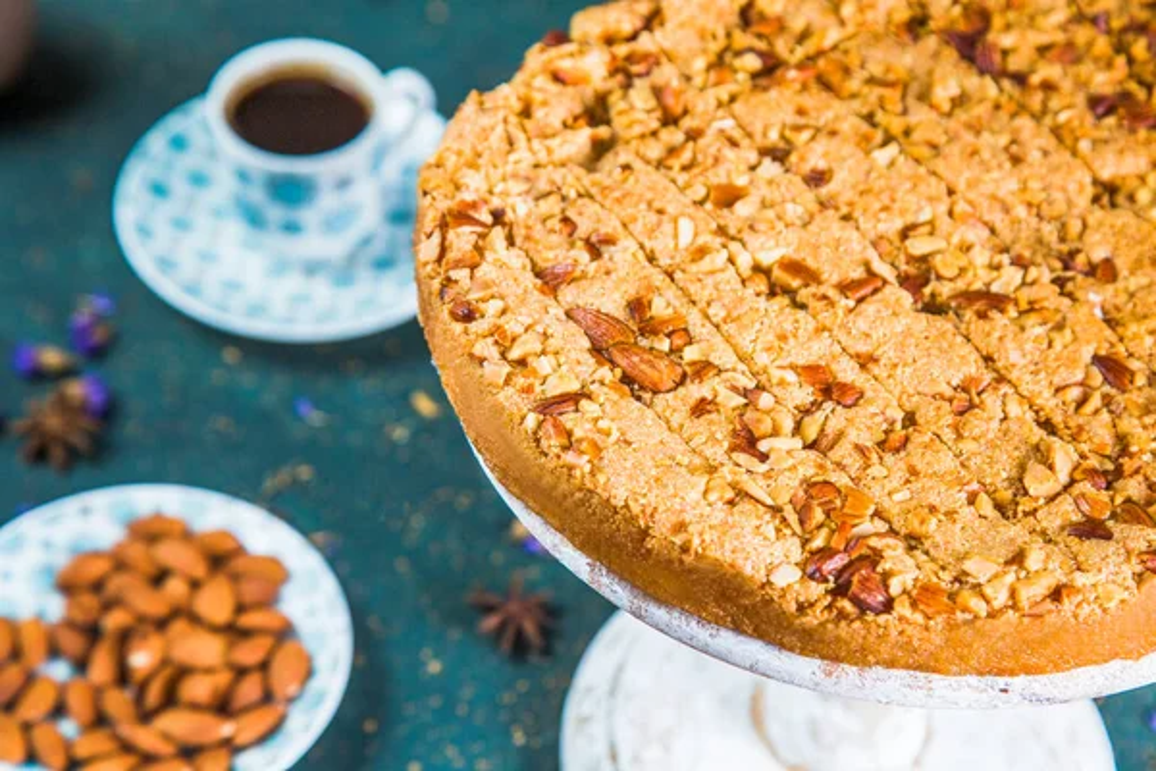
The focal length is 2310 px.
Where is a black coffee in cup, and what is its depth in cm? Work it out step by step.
Pixel: (297, 110)
Edges: (228, 110), (370, 112)
Size in pixels = √((370 - 228)² + (112 - 110)²) = 142 px
Physical size ≈ 5.1 cm
Depth = focal length · physical size / size in pixels = 2310 · 5.1 / 142 = 83.0 cm
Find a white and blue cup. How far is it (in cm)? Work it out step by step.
Pixel: (320, 180)
Edges: (289, 259), (341, 47)
Size in pixels = √((341 - 289)² + (259 - 47)²) = 218 px
Physical size ≈ 7.7 cm
Depth = focal length · physical size / size in pixels = 2310 · 7.7 / 218 = 81.6 cm
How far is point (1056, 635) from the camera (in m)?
0.57
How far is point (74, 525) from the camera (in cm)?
75.4
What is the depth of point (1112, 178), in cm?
64.8
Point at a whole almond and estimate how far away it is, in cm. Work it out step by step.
Pixel: (195, 727)
Edges: (153, 721), (236, 731)
Size in pixels = √((236 - 153)² + (731 - 721)²) = 84 px
Physical size ≈ 2.6 cm
Depth = focal length · physical size / size in pixels = 2310 · 2.6 / 84 = 71.5 cm
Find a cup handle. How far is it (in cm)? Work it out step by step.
Pixel: (409, 93)
Edges: (401, 68), (413, 128)
Size in pixels = √((413 - 401)² + (128 - 68)²) = 61 px
Physical size ≈ 2.2 cm
Depth = focal length · physical size / size in pixels = 2310 · 2.2 / 61 = 83.3 cm
